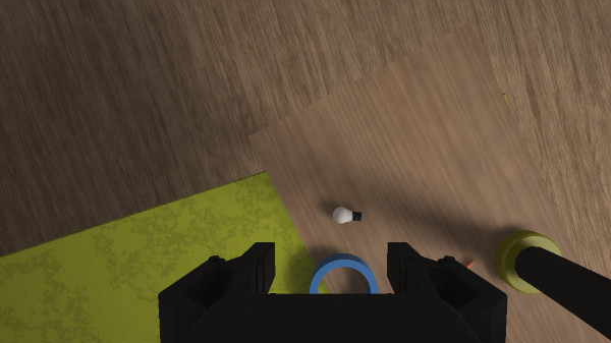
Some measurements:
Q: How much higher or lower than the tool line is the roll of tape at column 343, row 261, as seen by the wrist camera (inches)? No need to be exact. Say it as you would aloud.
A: Down four inches.
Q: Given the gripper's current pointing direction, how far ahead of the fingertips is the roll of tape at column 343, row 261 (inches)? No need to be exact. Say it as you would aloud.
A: Ten inches.
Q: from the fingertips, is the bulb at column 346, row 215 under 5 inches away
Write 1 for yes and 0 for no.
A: 0
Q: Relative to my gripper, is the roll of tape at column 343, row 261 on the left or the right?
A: Right.
